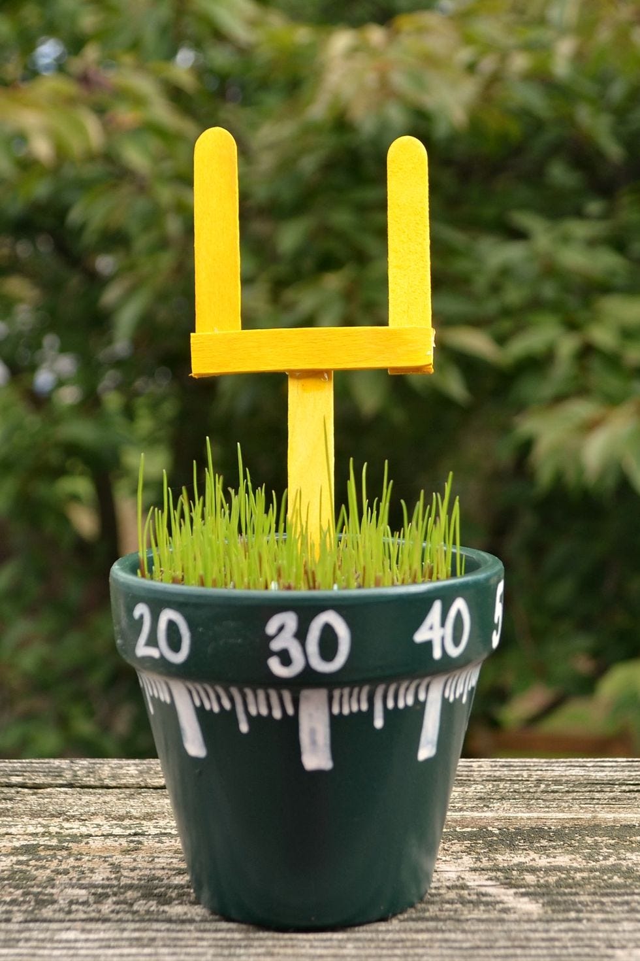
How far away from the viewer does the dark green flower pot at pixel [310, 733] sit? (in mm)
345 millimeters
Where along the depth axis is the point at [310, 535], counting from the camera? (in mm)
370 millimeters
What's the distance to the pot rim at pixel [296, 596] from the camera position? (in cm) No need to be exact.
34 centimeters
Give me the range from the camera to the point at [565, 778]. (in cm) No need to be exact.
46 centimeters
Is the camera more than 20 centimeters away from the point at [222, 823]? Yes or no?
Yes
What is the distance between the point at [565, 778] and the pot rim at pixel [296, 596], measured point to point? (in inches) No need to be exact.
6 inches
